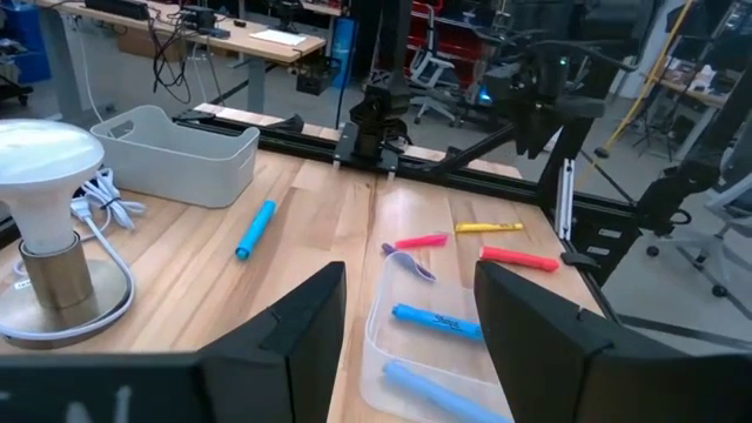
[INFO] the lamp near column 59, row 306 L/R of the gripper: Left
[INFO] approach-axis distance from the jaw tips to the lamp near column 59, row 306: 8 inches
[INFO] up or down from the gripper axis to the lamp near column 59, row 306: Down
